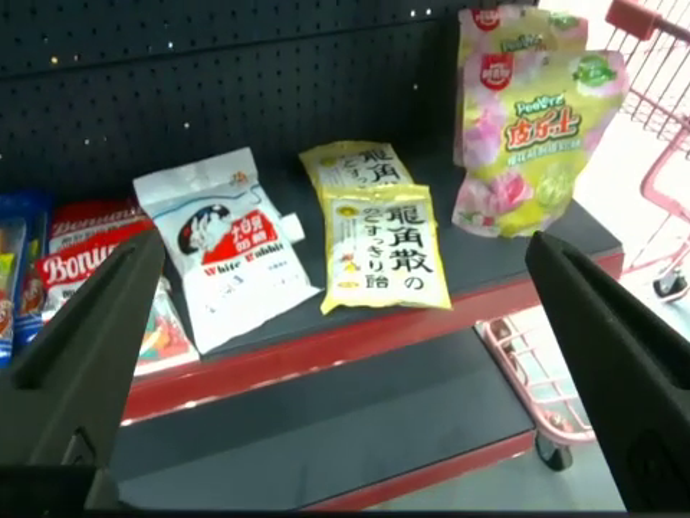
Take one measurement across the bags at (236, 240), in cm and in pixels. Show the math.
Actual size ~ 14.2 cm
Edges: (174, 265), (294, 218)
Size in the image = sqrt((294 - 174)**2 + (265 - 218)**2) = 129 px
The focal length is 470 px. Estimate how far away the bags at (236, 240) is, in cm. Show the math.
Depth = focal length * actual size / size in the image = 470 * 14.2 / 129 = 51.7 cm
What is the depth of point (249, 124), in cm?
61.2
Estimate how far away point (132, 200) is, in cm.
60.1
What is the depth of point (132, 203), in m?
0.597
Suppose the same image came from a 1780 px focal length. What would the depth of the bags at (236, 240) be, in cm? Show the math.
Depth = focal length * actual size / size in the image = 1780 * 14.2 / 129 = 195.9 cm
